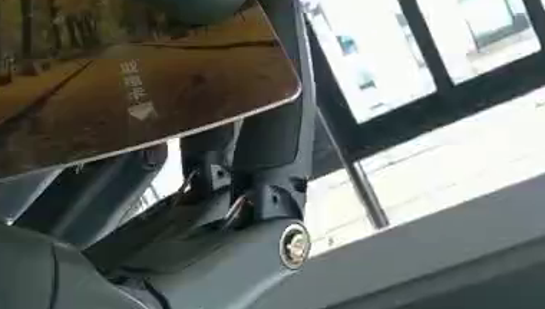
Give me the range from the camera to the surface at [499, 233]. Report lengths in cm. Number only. 318.1
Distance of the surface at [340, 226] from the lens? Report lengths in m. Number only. 3.777
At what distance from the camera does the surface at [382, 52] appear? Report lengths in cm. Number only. 341.8
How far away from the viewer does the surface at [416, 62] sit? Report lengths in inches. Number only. 133.6
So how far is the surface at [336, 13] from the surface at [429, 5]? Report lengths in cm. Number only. 49.8
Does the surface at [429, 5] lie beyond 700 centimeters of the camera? no
